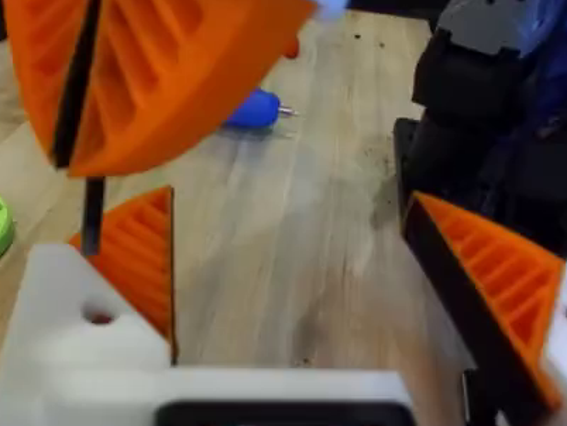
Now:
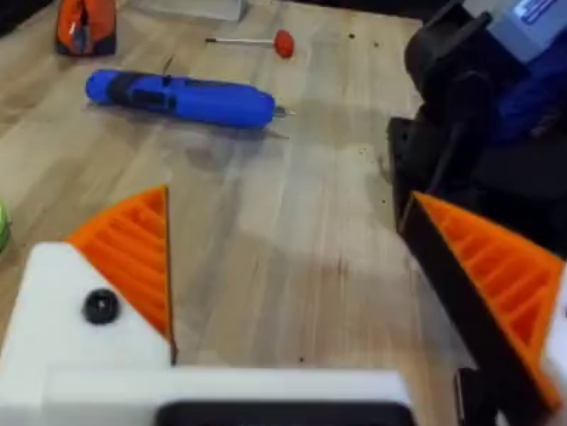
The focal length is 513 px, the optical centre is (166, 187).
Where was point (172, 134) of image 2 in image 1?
hidden
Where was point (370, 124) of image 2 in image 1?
[375, 125]
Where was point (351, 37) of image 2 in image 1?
[357, 37]
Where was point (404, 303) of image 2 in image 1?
[408, 304]
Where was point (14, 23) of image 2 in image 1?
hidden
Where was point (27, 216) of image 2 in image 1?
[32, 216]
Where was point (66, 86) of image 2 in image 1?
hidden
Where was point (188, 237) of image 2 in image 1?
[192, 237]
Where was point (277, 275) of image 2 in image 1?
[281, 276]
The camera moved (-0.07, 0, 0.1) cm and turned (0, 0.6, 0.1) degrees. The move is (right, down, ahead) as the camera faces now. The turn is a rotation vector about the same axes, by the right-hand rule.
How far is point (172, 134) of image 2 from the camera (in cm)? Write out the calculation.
In image 1: hidden, so can't triangulate
Estimated depth: about 54.1 cm
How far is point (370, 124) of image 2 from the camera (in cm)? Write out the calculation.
In image 1: (375, 125)
Lens distortion: small
With the camera's turn undone = (375, 125) rotated by (0, -0.6, -0.1) degrees = (369, 125)
Disparity in x = 369 - 370 = -1 px, too small to triangulate
Estimated depth: about 57.9 cm
